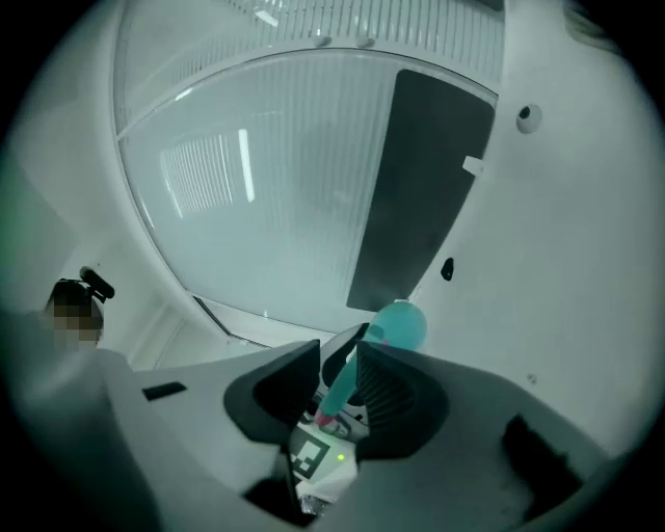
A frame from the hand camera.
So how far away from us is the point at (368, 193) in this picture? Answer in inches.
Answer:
16
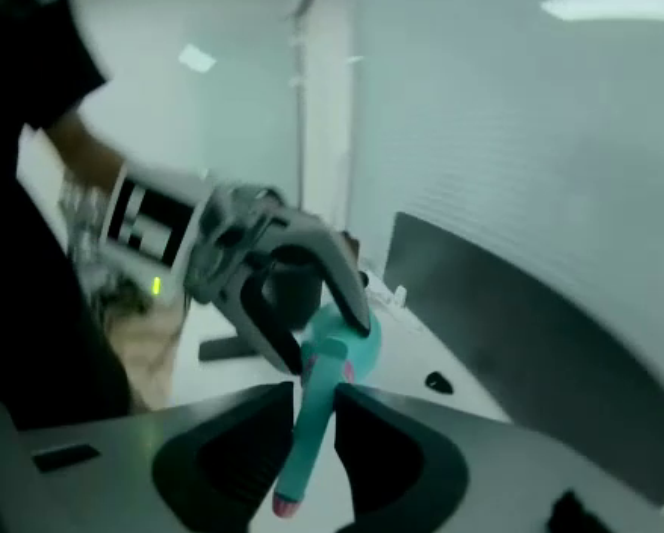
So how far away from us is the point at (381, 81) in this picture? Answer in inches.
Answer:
27
